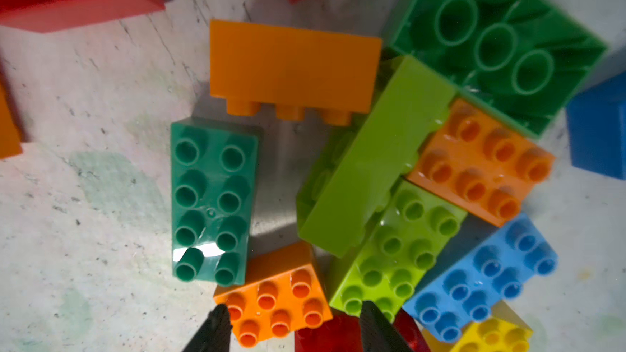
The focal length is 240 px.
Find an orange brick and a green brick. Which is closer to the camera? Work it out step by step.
Orange brick: at (279, 303), depth ≈ 11.3 cm
Green brick: at (212, 147), depth ≈ 8.9 cm
Comparison: 8.9 < 11.3
Closer to the camera: green brick
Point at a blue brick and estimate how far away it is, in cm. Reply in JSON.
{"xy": [488, 260], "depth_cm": 10.1}
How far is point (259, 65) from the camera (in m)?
0.071
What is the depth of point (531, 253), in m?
0.104
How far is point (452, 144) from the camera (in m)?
0.089
